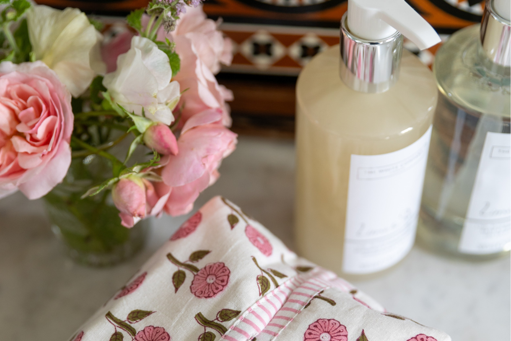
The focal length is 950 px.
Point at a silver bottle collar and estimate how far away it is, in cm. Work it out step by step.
Pixel: (369, 60)
Edges: (339, 42), (398, 78)
Apparent span = √((398 - 339)² + (78 - 42)²) = 69 px
True span ≈ 3.3 cm
Distance from the camera = focal length × true span / apparent span = 950 × 3.3 / 69 = 45.4 cm
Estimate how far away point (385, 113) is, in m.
0.474
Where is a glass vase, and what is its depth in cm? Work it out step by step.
Pixel: (91, 217)
Edges: (67, 172), (115, 264)
Apparent span = √((115 - 67)² + (264 - 172)²) = 104 px
True span ≈ 5.9 cm
Distance from the camera = focal length × true span / apparent span = 950 × 5.9 / 104 = 53.9 cm
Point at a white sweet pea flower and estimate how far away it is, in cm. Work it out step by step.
Pixel: (66, 45)
Edges: (38, 6), (90, 83)
Apparent span = √((90 - 38)² + (83 - 6)²) = 93 px
True span ≈ 4.5 cm
Distance from the camera = focal length × true span / apparent span = 950 × 4.5 / 93 = 46.0 cm
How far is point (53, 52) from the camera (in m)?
0.459
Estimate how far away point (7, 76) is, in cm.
43.6
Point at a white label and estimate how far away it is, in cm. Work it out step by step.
Pixel: (383, 206)
Edges: (361, 272), (430, 126)
Apparent span = √((430 - 361)² + (272 - 126)²) = 161 px
True span ≈ 8.7 cm
Distance from the camera = focal length × true span / apparent span = 950 × 8.7 / 161 = 51.3 cm
